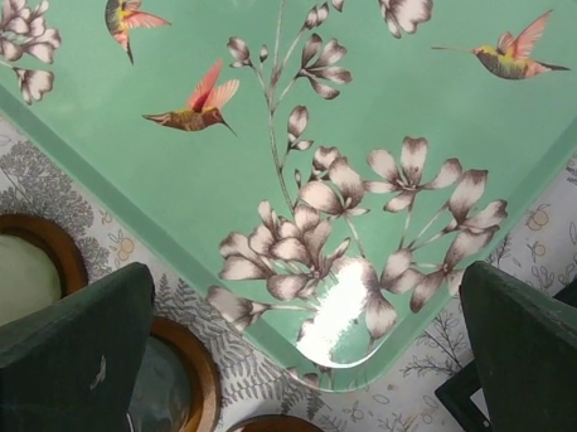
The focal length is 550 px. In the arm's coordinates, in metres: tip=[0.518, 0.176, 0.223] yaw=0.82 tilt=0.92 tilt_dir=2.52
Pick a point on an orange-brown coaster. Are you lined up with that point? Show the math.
Orange-brown coaster: pixel (39, 231)
Where the gripper would land if lowered straight down: (366, 245)
Error right in the image: about -0.237 m
Error up in the image: about 0.011 m
Image right, in the arm's axes = (cos(yaw), sin(yaw)) = (cos(0.82), sin(0.82)) = (0.682, 0.731)
Image up, in the arm's axes = (-sin(yaw), cos(yaw)) = (-0.731, 0.682)
Move = error right * image right + error up * image up = -0.237 * (0.682, 0.731) + 0.011 * (-0.731, 0.682) = (-0.170, -0.166) m
New position = tip + move = (0.518, 0.176) + (-0.170, -0.166) = (0.348, 0.010) m
Distance to move = sqrt((-0.170)^2 + (-0.166)^2) = 0.238 m
Lined up (within 0.02 m)? 0.238 >= 0.02, so no
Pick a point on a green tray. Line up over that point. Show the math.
Green tray: pixel (321, 212)
Where the gripper would land if lowered straight down: (366, 245)
Error right in the image: about -0.030 m
Error up in the image: about 0.022 m
Image right, in the arm's axes = (cos(yaw), sin(yaw)) = (cos(0.82), sin(0.82)) = (0.682, 0.731)
Image up, in the arm's axes = (-sin(yaw), cos(yaw)) = (-0.731, 0.682)
Move = error right * image right + error up * image up = -0.030 * (0.682, 0.731) + 0.022 * (-0.731, 0.682) = (-0.037, -0.007) m
New position = tip + move = (0.518, 0.176) + (-0.037, -0.007) = (0.481, 0.169) m
Distance to move = sqrt((-0.037)^2 + (-0.007)^2) = 0.038 m
Lined up already (within 0.02 m)? 0.038 >= 0.02, so no
